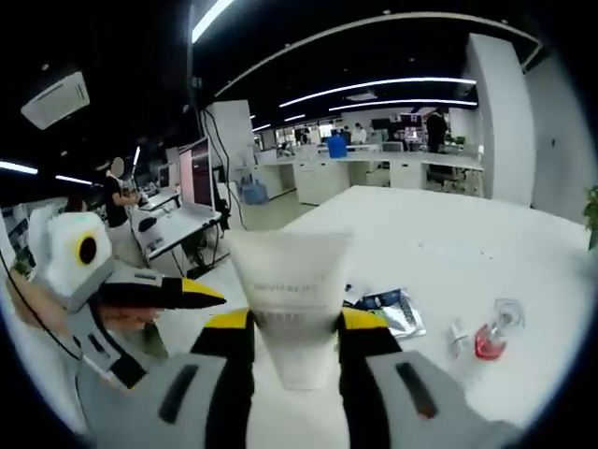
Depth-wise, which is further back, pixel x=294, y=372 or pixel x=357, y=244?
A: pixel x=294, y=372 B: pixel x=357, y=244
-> B
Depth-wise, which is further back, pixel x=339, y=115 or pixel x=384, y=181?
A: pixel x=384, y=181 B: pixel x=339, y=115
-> B
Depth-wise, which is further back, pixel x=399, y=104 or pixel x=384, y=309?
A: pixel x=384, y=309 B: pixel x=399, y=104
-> B
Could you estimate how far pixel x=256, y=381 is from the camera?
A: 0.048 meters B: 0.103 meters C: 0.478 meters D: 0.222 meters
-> D
